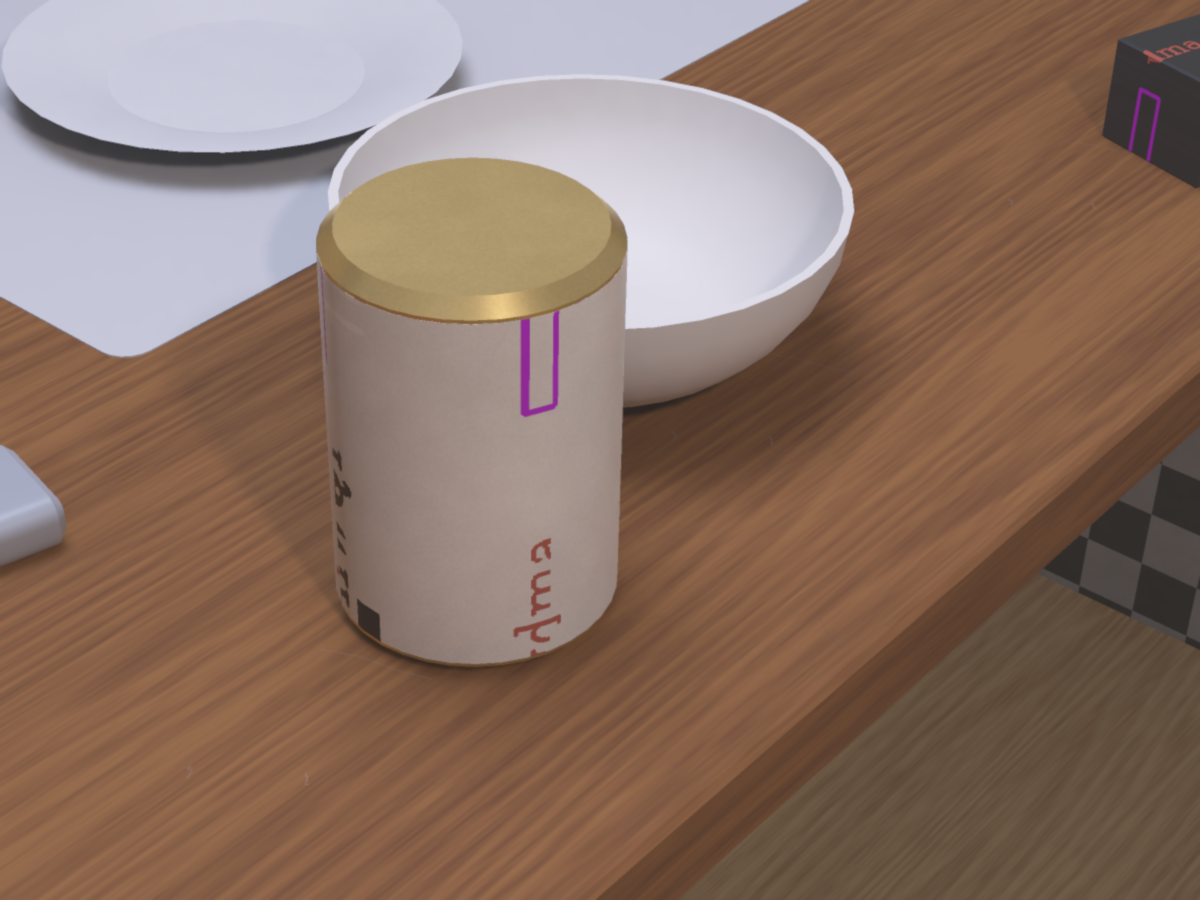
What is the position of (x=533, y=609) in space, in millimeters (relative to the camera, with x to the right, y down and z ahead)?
(-16, 39, 560)

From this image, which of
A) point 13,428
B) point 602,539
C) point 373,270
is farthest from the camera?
point 13,428

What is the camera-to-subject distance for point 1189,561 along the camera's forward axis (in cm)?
194.3

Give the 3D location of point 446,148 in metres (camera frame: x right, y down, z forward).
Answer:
(-0.049, -0.096, 0.721)

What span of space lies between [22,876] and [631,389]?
0.214m

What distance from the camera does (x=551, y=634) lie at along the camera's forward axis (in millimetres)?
568

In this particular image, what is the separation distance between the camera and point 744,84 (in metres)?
0.847

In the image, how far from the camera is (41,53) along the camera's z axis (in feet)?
2.708

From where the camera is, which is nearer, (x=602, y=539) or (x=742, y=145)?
(x=602, y=539)

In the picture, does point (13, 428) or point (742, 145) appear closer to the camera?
point (13, 428)

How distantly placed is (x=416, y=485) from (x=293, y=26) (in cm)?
38.2

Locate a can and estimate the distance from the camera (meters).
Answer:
(474, 407), 0.521 meters

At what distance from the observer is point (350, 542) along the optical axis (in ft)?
1.849

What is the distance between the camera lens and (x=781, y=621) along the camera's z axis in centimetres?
59.0

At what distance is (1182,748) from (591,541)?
1417 millimetres

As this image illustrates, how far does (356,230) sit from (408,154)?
0.604 ft

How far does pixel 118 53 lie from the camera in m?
0.845

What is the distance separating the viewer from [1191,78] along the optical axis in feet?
2.533
